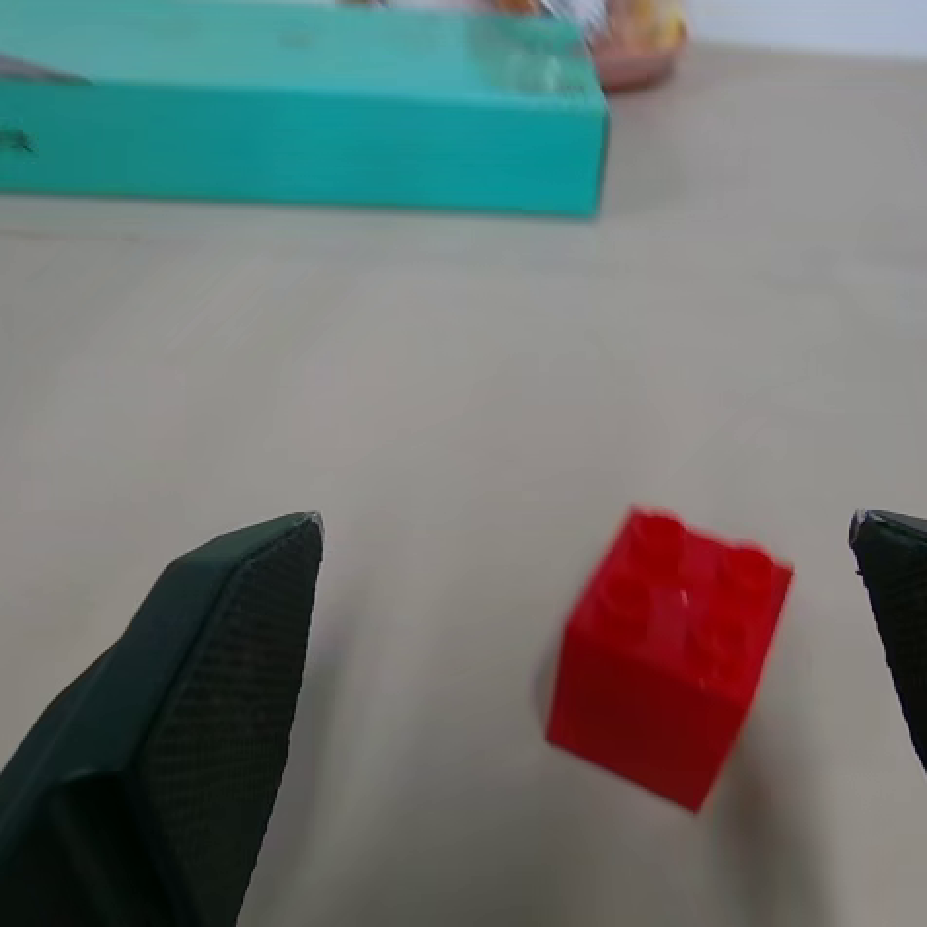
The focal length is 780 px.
> Quick question, how long is the red cube seen at [672, 651]?
Roughly 1.8 inches.
> Determine the physical width of the red cube seen at [672, 651].
Roughly 1.2 inches.
> How far does the red cube seen at [672, 651] lie from the point of view of this shot?
Roughly 4.7 inches.
